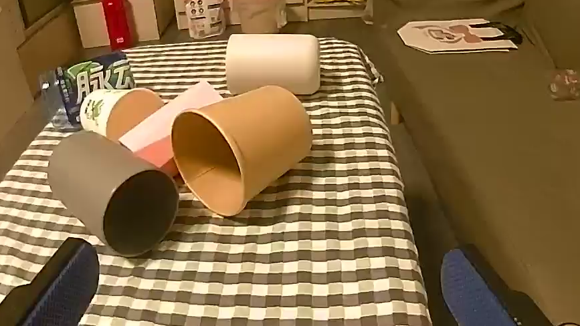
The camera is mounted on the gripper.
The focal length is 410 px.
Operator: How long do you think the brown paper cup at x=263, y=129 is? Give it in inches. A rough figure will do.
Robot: About 5 inches
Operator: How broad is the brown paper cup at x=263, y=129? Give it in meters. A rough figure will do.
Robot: About 0.07 meters
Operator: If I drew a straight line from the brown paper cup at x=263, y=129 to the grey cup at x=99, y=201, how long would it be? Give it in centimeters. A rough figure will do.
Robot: About 13 centimeters
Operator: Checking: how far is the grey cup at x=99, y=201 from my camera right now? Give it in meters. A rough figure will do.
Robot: About 0.26 meters
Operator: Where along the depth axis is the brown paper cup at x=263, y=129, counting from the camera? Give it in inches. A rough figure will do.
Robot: About 12 inches
